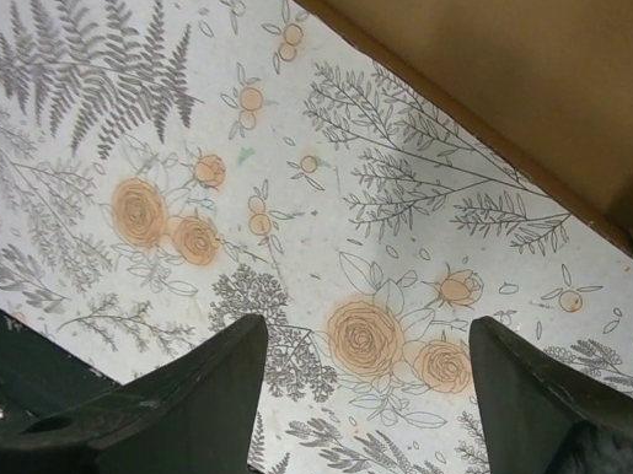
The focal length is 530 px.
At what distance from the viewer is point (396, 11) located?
0.22 m

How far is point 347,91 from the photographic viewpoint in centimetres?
24.1

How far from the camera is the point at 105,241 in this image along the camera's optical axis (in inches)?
12.88

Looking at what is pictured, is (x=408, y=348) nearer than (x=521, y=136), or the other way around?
(x=521, y=136)

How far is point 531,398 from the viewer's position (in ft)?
0.29

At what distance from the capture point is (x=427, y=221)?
0.23m

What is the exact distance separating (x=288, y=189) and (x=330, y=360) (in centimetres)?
8.9

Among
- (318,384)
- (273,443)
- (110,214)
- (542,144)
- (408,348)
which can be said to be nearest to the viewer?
(542,144)

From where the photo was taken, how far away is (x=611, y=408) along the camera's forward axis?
0.248 ft

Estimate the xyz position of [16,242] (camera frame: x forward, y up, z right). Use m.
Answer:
(0.365, -0.004, -0.193)

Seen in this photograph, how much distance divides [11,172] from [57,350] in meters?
0.12

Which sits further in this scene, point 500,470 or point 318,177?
point 318,177

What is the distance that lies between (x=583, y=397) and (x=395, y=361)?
176 mm

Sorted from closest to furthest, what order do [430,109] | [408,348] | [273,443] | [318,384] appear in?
[430,109]
[408,348]
[318,384]
[273,443]

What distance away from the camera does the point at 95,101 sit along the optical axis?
31.0cm

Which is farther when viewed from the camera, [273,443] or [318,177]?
[273,443]

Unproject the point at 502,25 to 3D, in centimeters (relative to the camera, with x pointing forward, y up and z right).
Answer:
(20.5, 8.3, 7.3)

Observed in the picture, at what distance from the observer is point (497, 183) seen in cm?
21.7

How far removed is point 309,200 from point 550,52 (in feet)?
0.41

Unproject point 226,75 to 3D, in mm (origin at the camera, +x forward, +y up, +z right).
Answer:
(268, 79, -43)

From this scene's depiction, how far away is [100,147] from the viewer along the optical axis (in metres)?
0.32

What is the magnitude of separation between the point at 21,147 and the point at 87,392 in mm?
160

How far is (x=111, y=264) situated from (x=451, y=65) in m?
0.23
